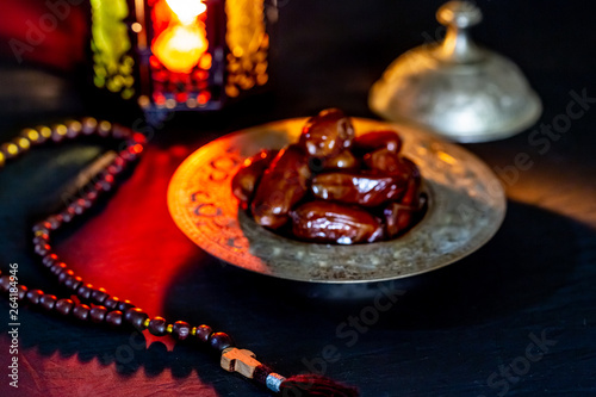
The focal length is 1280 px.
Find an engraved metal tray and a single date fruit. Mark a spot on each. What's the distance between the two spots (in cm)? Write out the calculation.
Engraved metal tray: at (304, 261), depth ≈ 52.3 cm
Single date fruit: at (359, 187), depth ≈ 54.5 cm
Offset across the image ≈ 3.8 cm
Depth offset = 54.5 - 52.3 = 2.2 cm
Total distance = √(offset across the image² + depth offset²) = √(3.8² + 2.2²) = 4.4 cm
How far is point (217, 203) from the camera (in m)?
0.560
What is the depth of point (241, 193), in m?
0.553
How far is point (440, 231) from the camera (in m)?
0.542
